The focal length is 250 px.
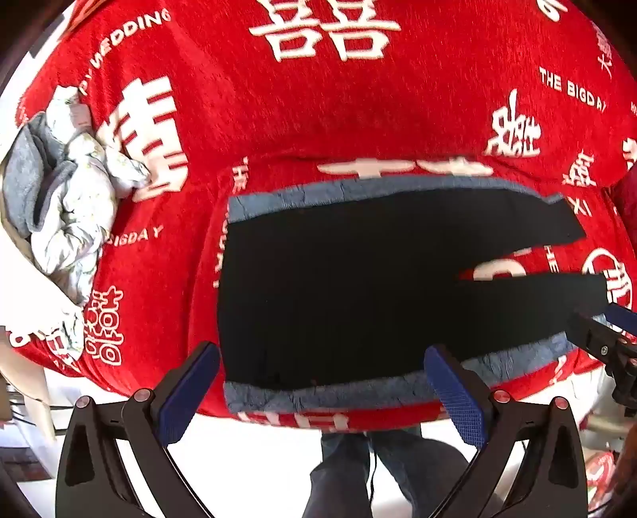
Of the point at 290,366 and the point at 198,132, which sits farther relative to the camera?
the point at 198,132

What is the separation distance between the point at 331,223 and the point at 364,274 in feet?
0.304

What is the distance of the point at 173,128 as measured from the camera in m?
0.402

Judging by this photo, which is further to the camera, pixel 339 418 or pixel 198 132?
pixel 198 132

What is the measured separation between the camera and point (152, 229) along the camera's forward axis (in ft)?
1.462

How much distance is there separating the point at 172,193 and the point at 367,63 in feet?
1.601

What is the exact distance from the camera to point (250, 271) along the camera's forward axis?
14.09 inches

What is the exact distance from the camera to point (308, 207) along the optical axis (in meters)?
0.382

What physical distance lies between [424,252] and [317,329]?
18.4 centimetres

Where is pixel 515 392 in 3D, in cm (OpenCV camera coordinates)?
(30.8, 19.3, 26.6)

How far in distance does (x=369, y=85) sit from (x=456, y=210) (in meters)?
0.253

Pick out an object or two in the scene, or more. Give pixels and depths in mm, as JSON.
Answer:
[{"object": "red blanket", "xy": [318, 119], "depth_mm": 380}]

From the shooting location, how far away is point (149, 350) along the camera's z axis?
0.358 meters

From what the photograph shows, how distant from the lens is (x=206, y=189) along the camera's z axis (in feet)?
1.582

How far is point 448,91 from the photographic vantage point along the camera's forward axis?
0.990ft

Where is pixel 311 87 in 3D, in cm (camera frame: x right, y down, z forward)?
(-1.6, -30.5, 33.3)

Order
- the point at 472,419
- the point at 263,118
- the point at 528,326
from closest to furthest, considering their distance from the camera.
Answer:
the point at 472,419
the point at 528,326
the point at 263,118

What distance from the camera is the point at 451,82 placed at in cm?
28.9
